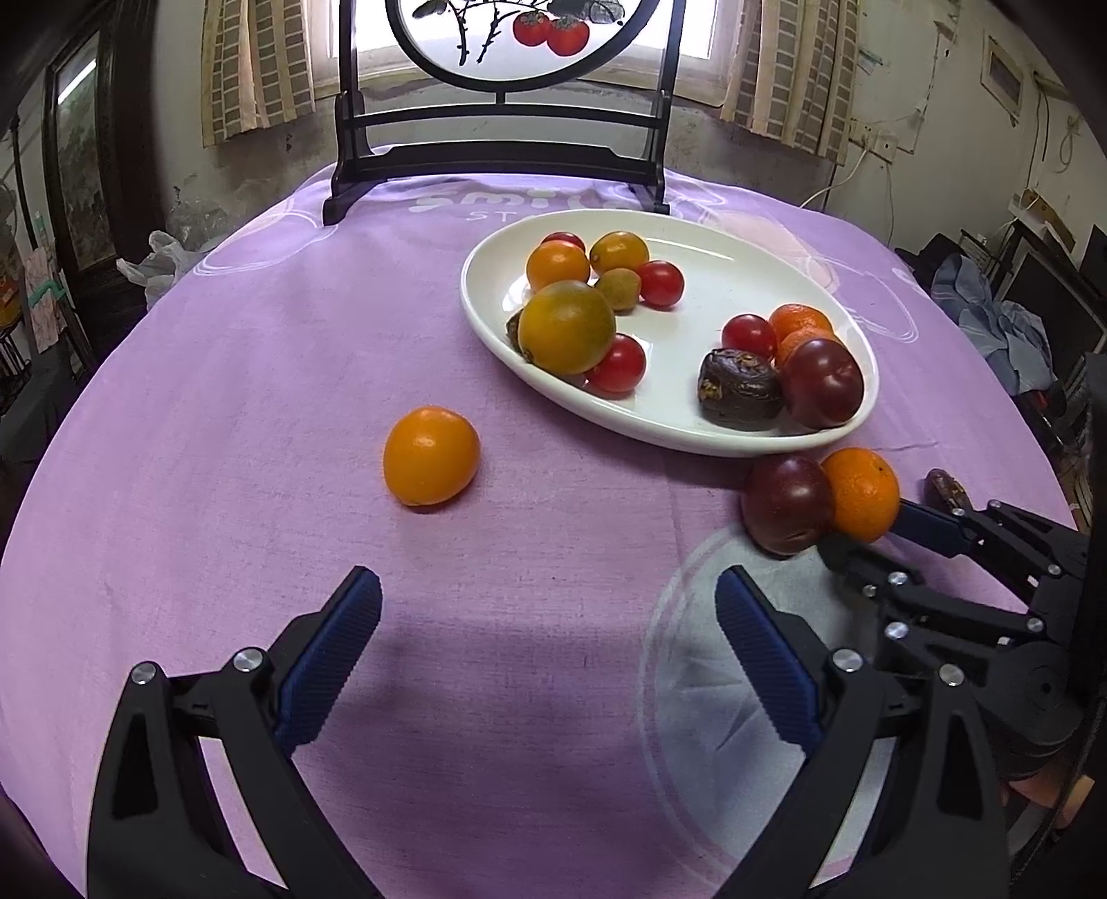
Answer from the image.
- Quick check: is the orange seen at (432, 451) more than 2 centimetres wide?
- Yes
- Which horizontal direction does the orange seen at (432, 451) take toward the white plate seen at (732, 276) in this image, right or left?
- Right
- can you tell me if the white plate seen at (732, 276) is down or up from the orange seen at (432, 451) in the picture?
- Up
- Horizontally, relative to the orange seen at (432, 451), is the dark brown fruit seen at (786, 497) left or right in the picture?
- Right
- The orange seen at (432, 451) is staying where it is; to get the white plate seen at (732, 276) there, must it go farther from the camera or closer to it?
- Closer
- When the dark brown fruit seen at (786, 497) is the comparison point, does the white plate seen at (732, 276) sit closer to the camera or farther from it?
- Farther
